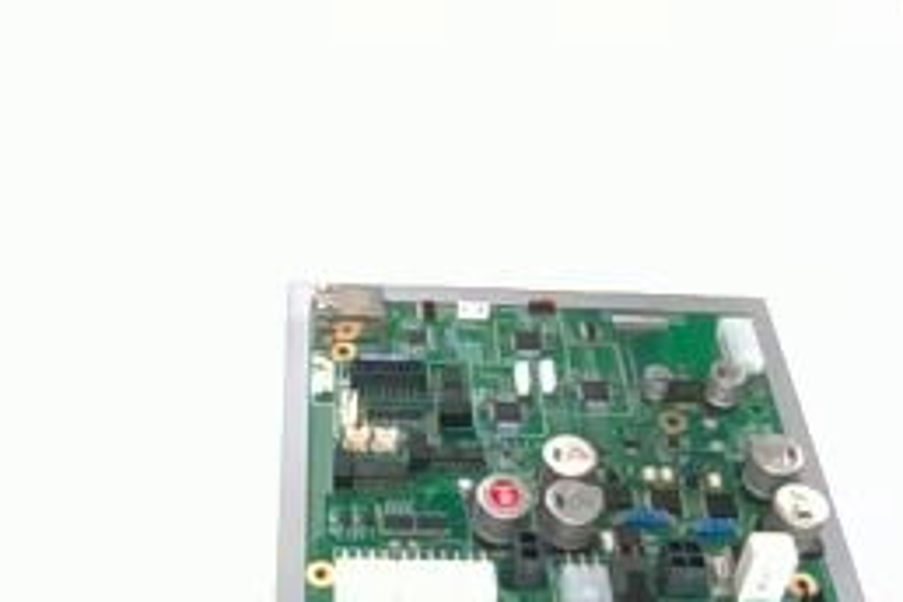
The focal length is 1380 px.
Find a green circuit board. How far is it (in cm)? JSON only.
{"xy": [404, 425], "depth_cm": 51.1}
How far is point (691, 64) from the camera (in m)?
0.98
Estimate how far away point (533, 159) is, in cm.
88.6
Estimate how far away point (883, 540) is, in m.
0.67
